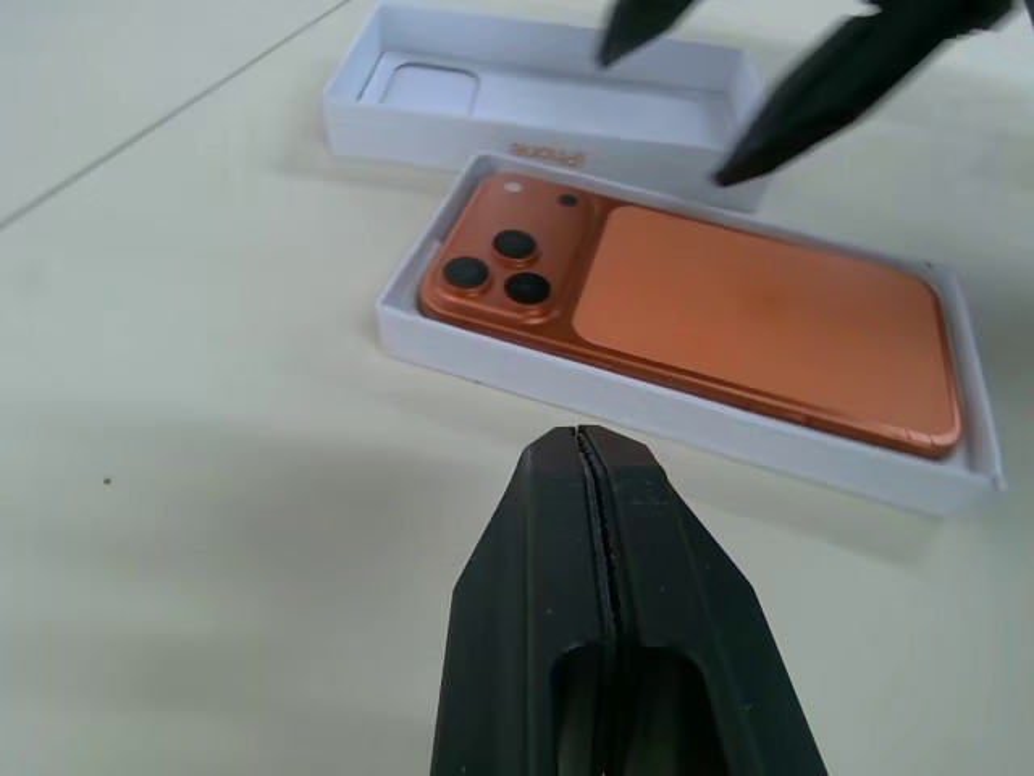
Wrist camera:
The estimate for the length of the white box is 17.5 centimetres.
The range from the camera to the white box is 18.5 centimetres.
